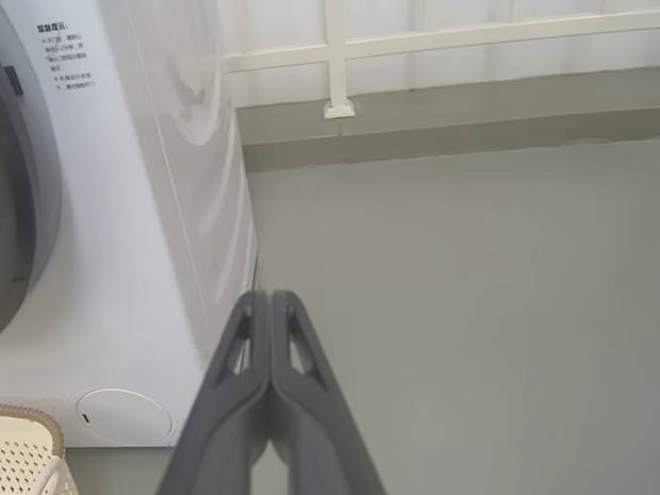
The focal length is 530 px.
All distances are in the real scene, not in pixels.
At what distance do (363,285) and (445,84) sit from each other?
65.4cm

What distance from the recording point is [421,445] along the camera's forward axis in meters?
0.575

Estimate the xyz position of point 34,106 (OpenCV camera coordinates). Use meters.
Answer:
(-0.200, -0.095, 0.326)

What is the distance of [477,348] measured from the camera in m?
0.679

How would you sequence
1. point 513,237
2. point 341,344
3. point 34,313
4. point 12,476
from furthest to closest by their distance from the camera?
point 513,237 > point 341,344 > point 12,476 > point 34,313

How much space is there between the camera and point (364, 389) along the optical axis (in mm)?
639

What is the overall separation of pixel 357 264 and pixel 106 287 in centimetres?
46.0

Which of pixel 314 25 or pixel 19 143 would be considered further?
pixel 314 25

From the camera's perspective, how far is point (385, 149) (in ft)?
3.575

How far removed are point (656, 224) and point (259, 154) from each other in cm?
69.2

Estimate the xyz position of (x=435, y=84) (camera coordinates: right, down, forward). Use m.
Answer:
(0.239, -0.376, 1.234)

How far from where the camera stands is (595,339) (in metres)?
0.682

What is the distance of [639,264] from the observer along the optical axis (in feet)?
2.573

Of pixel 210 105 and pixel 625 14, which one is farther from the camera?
pixel 625 14

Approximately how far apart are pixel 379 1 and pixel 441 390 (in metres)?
0.797

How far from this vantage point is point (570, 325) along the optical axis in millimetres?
704

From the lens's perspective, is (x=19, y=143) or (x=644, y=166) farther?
(x=644, y=166)

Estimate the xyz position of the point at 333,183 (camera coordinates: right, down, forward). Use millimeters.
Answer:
(4, -126, 1041)

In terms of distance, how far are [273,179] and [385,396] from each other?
573 mm

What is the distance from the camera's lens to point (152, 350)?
479mm

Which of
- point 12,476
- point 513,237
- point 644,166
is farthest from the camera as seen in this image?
point 644,166

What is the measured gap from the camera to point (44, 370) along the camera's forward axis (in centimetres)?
49.5

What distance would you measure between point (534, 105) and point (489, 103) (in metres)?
0.087
